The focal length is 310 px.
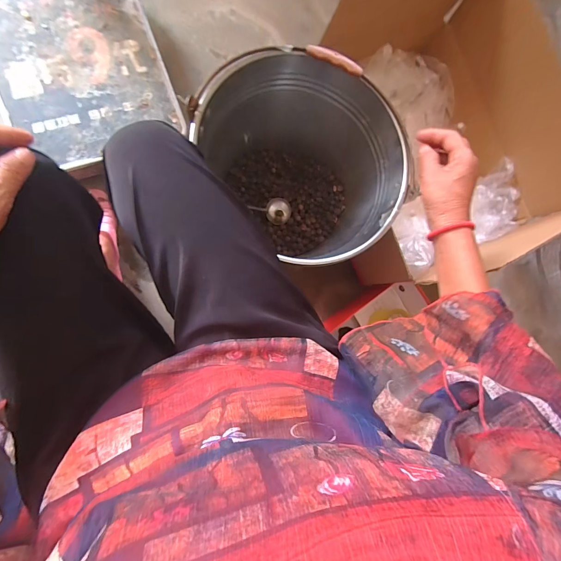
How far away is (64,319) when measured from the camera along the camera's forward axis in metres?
0.293

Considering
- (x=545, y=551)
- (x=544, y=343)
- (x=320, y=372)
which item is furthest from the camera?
(x=544, y=343)

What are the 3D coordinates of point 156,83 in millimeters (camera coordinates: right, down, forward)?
(-253, -401, 632)

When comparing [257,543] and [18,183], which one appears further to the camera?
[18,183]

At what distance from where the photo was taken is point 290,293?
0.381 m

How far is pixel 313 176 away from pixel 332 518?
666 mm

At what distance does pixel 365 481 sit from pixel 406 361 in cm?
20.1

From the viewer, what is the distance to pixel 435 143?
1.266ft

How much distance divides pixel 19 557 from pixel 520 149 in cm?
93.7

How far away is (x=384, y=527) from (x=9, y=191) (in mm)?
327

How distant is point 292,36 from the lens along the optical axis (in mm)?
772

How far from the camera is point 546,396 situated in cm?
25.7

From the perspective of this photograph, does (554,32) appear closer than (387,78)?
No

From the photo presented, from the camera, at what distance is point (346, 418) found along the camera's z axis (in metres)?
0.264

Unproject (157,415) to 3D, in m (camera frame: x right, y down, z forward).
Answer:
(-0.110, 0.121, 0.278)

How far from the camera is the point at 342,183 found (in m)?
0.670

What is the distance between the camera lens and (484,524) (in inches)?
5.42

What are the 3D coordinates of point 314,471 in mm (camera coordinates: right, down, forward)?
(18, 103, 167)

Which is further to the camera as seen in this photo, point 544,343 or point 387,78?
point 544,343

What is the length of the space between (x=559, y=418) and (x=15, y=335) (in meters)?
0.450

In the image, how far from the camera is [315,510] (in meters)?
0.143

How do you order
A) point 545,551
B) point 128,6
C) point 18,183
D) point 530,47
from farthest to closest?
point 128,6 → point 530,47 → point 18,183 → point 545,551

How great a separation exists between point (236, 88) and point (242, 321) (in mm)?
367
